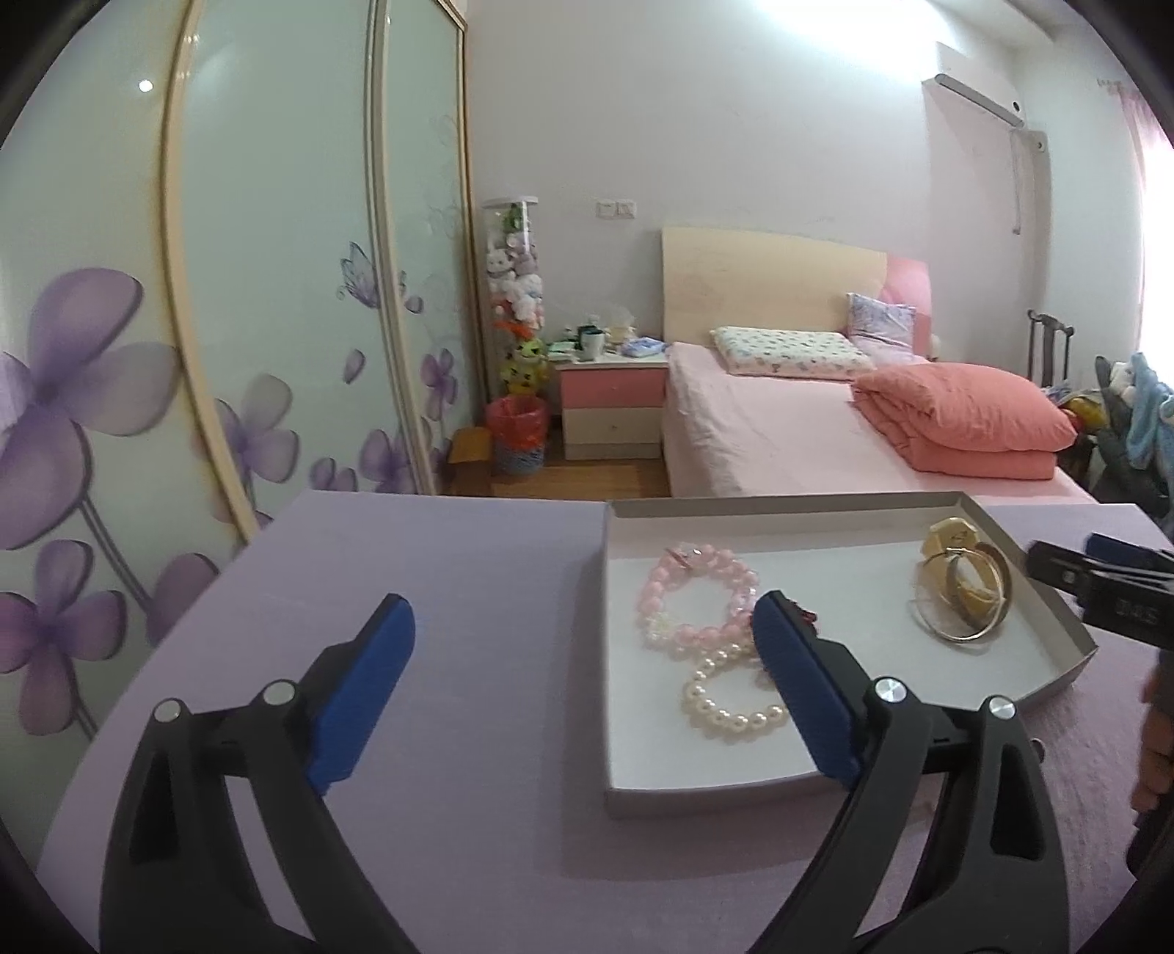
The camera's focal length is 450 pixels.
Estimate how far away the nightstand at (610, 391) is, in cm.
195.9
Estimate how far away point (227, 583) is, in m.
0.28
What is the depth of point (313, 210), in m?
0.80
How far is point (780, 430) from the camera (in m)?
1.21
